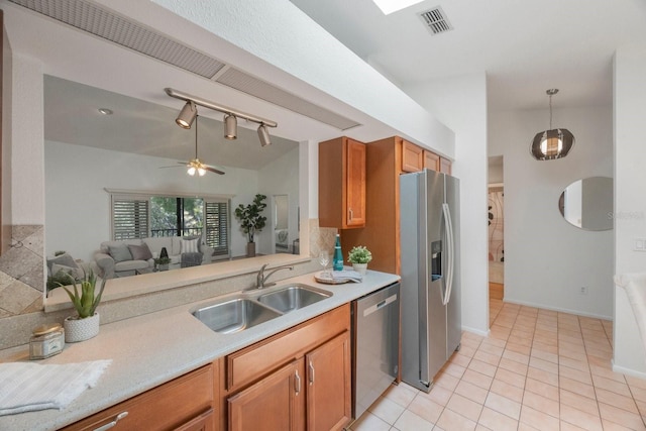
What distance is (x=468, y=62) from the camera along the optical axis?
8.68ft

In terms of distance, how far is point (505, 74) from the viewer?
2.80 m

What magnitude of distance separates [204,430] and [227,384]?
6.1 inches

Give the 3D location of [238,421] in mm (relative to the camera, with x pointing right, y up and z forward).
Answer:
(-348, -851, 1062)

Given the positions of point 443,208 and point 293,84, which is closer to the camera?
point 293,84

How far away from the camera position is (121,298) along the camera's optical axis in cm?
130

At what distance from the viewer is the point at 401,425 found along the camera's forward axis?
5.49 ft

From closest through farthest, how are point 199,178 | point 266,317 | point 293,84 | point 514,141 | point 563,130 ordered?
point 293,84, point 266,317, point 563,130, point 514,141, point 199,178

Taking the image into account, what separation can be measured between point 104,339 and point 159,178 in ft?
20.0

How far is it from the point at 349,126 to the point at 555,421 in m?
2.40

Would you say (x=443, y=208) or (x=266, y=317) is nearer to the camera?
(x=266, y=317)

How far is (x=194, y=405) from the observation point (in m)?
0.94

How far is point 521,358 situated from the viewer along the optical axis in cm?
241

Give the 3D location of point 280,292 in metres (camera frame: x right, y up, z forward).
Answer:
(-0.31, -0.55, 1.85)

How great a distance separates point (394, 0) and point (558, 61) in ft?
6.18

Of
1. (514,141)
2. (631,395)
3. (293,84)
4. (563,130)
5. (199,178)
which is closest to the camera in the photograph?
(293,84)

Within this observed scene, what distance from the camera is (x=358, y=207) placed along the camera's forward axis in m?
2.23

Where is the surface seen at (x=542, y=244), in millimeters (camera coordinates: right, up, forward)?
(3158, -421, 3697)

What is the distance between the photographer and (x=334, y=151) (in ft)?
7.14

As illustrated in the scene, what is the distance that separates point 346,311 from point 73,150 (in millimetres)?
6407

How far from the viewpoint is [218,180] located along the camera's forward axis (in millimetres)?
7176

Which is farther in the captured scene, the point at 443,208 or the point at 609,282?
the point at 609,282

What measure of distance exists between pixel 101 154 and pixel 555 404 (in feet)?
25.2
